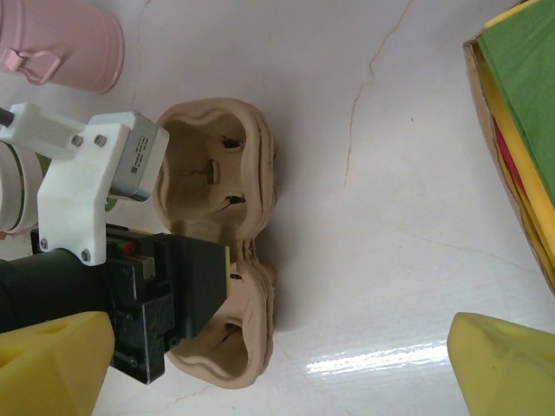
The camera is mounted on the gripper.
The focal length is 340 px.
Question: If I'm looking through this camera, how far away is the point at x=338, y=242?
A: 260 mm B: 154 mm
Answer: A

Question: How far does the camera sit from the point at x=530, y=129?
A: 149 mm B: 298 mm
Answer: A

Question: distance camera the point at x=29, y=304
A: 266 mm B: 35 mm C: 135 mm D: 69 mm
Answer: C

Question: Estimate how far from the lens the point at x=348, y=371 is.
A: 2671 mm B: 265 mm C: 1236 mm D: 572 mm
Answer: B

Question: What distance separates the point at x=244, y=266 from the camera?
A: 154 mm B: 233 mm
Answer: B

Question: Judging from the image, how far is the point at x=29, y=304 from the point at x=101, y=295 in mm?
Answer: 29 mm

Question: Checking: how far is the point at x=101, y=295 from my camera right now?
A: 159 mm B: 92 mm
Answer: A

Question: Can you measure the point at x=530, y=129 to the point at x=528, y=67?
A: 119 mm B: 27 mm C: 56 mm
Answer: B

